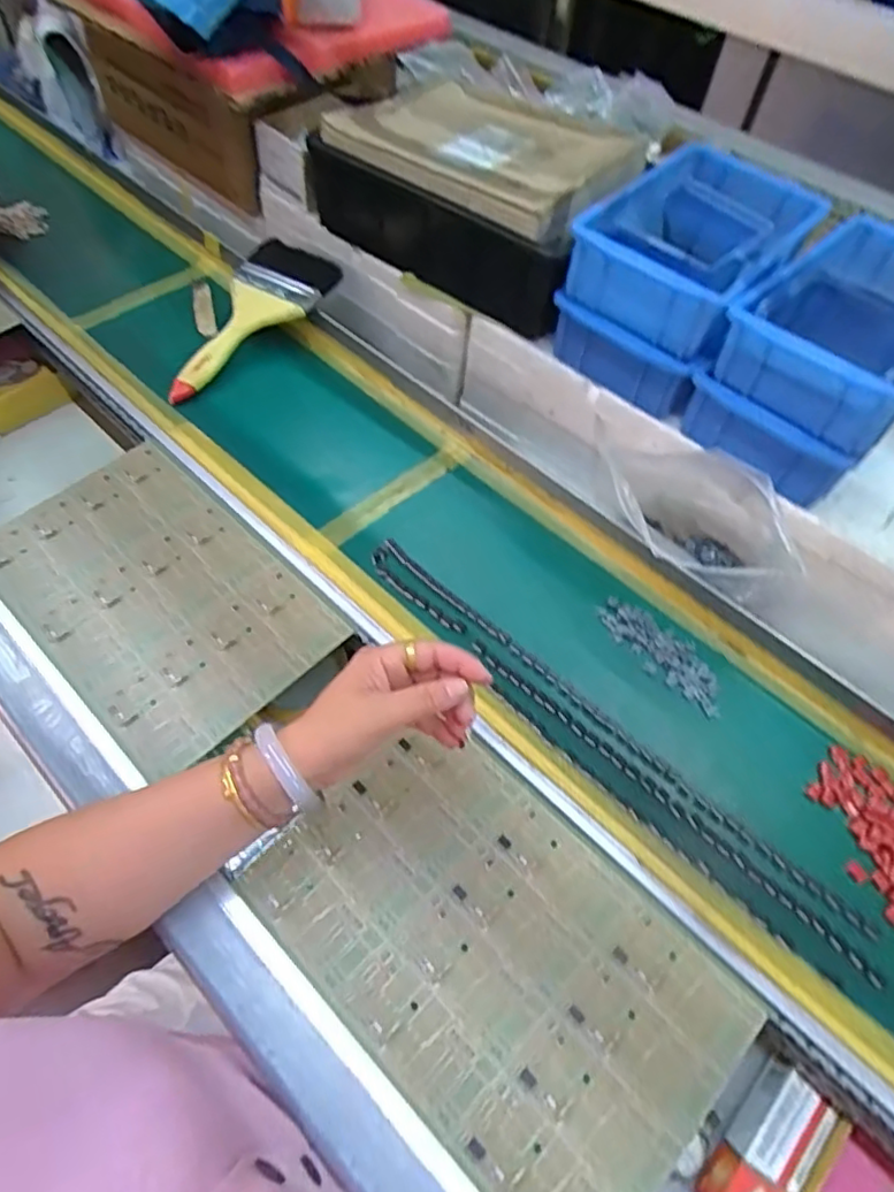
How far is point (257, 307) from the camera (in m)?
0.69
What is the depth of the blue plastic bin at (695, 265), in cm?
56.0
